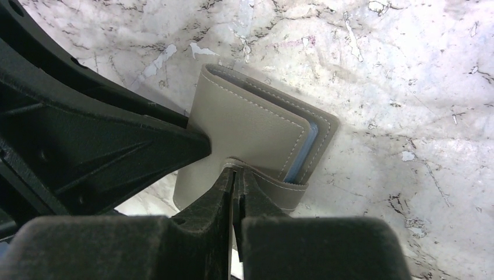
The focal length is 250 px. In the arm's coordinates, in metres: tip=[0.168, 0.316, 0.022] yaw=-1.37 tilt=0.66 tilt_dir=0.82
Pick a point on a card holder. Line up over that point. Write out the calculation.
Card holder: at (270, 132)
Going straight down, the gripper lands at: (251, 159)
Gap right in the image ≈ 0.019 m
Gap up in the image ≈ 0.028 m
Image right, in the arm's axes = (cos(yaw), sin(yaw)) = (cos(-1.37), sin(-1.37)) = (0.199, -0.980)
Image up, in the arm's axes = (-sin(yaw), cos(yaw)) = (0.980, 0.199)
Move = gap right × image right + gap up × image up = 0.019 × (0.199, -0.980) + 0.028 × (0.980, 0.199) = (0.031, -0.013) m
New position = tip + move = (0.168, 0.316) + (0.031, -0.013) = (0.199, 0.303) m
Distance to move = √(0.031² + (-0.013)²) = 0.034 m
Lined up already (within 0.02 m)? 0.034 ≥ 0.02, so no
